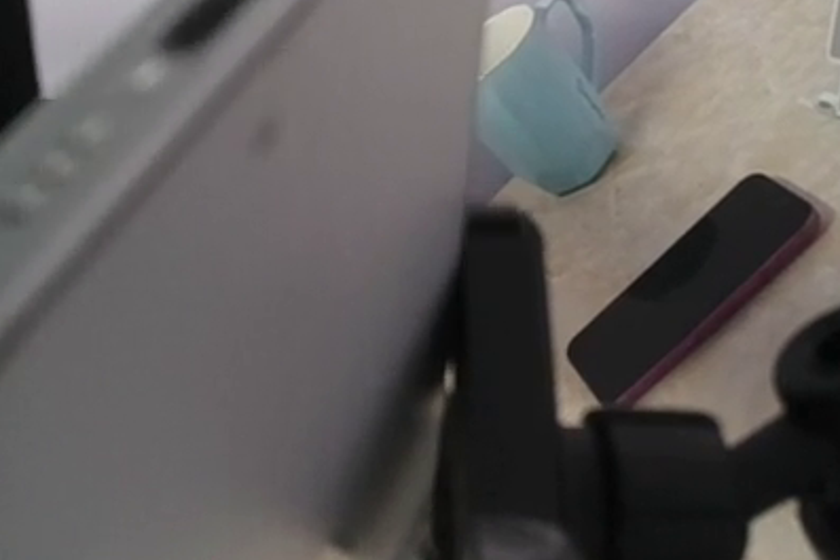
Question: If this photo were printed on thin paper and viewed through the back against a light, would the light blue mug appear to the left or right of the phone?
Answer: Right.

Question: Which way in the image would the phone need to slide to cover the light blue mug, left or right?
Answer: Left.

